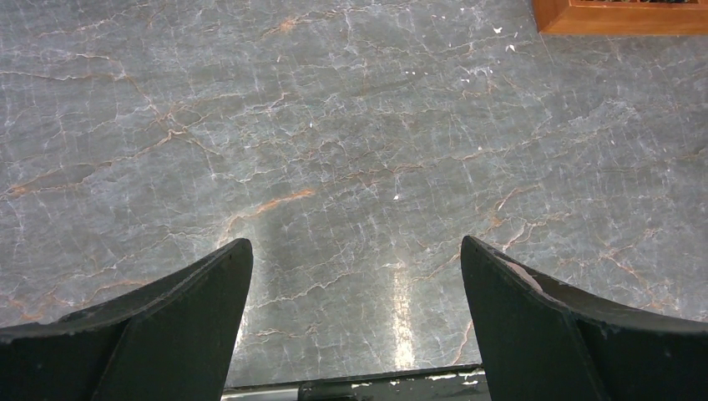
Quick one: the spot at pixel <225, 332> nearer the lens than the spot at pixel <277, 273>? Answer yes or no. yes
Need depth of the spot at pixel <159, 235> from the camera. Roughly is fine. 30 centimetres
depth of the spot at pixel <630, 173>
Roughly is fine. 41 centimetres
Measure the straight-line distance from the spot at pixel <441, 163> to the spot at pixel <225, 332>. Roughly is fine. 29 centimetres
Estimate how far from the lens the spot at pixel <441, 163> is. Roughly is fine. 36 centimetres
